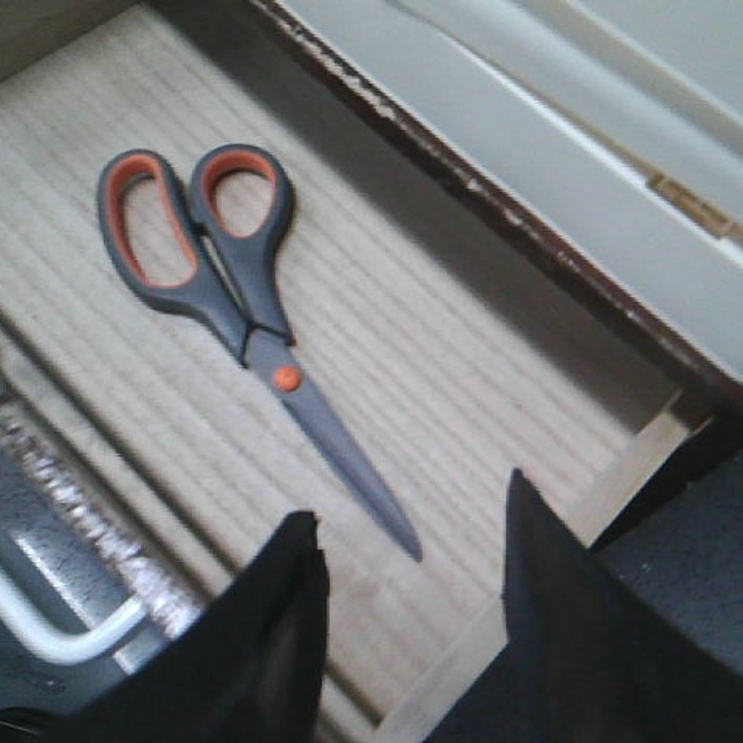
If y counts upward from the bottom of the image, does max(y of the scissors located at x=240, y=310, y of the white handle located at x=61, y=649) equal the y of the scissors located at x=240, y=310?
yes
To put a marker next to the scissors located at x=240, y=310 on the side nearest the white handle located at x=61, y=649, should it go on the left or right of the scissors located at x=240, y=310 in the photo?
left
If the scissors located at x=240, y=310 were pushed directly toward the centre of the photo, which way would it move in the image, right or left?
right
